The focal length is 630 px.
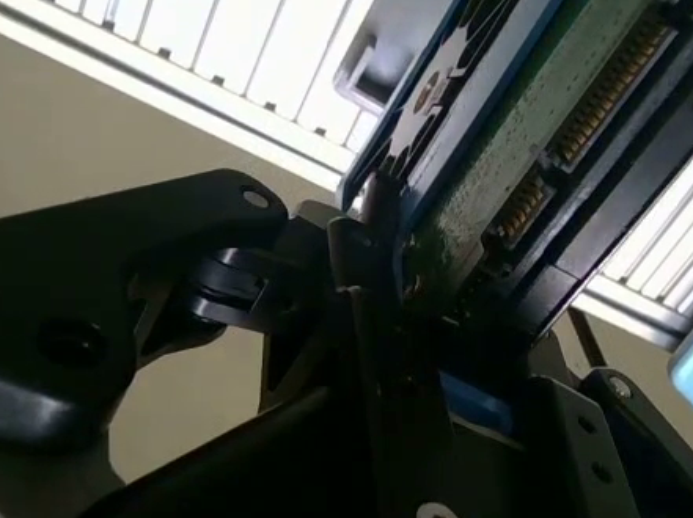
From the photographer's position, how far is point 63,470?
6.7 centimetres

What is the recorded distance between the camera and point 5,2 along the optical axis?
1.468 ft

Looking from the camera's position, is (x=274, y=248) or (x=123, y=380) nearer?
(x=123, y=380)

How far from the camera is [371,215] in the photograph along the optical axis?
0.141 metres

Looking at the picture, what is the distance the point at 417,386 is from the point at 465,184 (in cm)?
5.0

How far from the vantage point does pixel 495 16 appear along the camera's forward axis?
5.69 inches

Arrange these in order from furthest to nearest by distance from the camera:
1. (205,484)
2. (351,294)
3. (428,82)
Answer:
(428,82) > (351,294) > (205,484)

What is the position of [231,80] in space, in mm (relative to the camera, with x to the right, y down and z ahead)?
(-82, -128, 455)

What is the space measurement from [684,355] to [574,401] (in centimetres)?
46.5

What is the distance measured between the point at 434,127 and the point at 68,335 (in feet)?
0.328

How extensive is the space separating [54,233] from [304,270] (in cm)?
4.2

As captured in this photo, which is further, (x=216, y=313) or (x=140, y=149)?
(x=140, y=149)

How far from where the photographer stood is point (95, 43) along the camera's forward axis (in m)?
0.453

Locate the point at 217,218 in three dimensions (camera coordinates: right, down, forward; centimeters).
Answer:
(-2.1, -0.7, 10.4)

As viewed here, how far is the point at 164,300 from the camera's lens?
0.101 meters

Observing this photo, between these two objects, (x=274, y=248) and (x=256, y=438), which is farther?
(x=274, y=248)

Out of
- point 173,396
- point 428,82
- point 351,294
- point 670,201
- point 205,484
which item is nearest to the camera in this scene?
point 205,484

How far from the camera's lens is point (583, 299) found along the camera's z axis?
1.682 ft

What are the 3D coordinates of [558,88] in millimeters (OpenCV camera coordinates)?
(37, -30, 105)

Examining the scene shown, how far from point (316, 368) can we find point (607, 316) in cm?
48.4

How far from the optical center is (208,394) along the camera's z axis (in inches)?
69.74

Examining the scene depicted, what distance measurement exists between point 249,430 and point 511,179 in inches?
2.43

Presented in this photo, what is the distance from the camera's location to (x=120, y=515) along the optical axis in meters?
0.062
